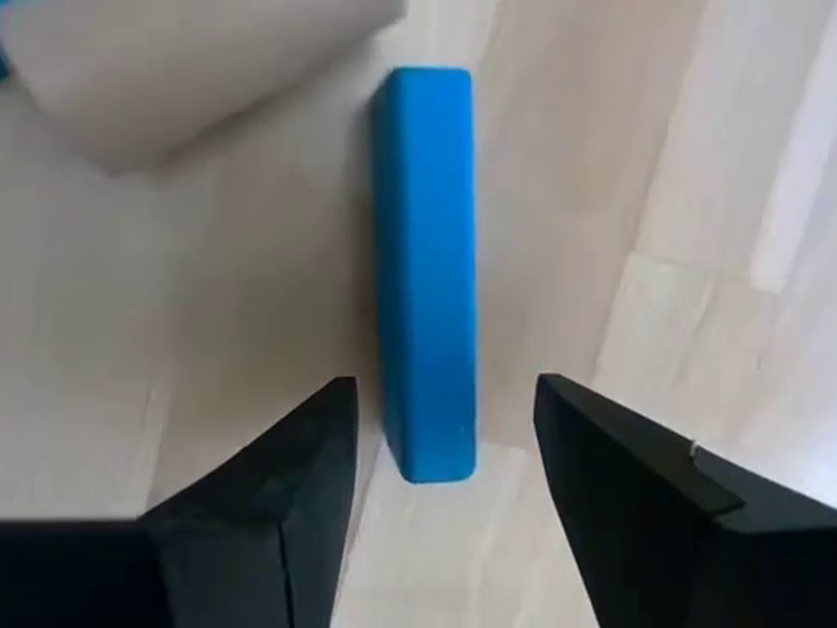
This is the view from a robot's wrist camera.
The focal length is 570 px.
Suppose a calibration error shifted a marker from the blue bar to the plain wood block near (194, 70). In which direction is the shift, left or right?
Left

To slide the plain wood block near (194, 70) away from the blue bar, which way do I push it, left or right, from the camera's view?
Left

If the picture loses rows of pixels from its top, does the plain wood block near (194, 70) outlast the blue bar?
No

